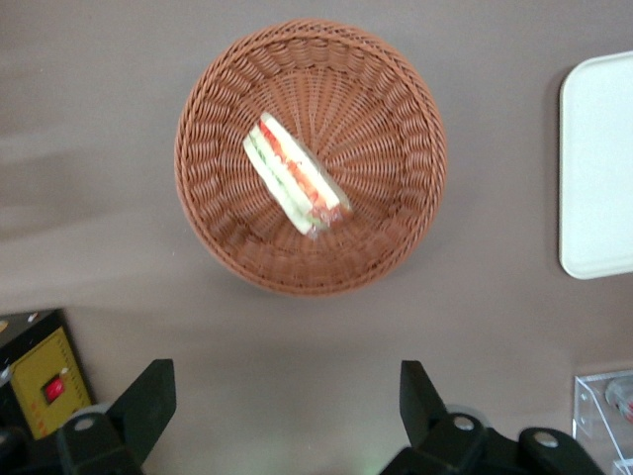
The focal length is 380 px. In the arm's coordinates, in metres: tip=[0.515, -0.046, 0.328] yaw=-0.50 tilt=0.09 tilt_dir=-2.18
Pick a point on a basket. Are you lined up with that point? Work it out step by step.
Basket: at (339, 88)
Spot straight below the gripper: (310, 218)
Offset right in the image ≈ 0.035 m
Offset up in the image ≈ 0.150 m
Image right, in the arm's axes = (cos(yaw), sin(yaw)) = (cos(-0.50), sin(-0.50)) = (0.878, -0.479)
Image up, in the arm's axes = (-sin(yaw), cos(yaw)) = (0.479, 0.878)
Move = offset right × image right + offset up × image up = 0.035 × (0.878, -0.479) + 0.150 × (0.479, 0.878) = (0.103, 0.115) m
Target = tip + move = (0.515, -0.046) + (0.103, 0.115) = (0.618, 0.069) m
Distance to move = √(0.103² + 0.115²) = 0.154 m
Lined up (within 0.02 m)? 0.154 ≥ 0.02, so no
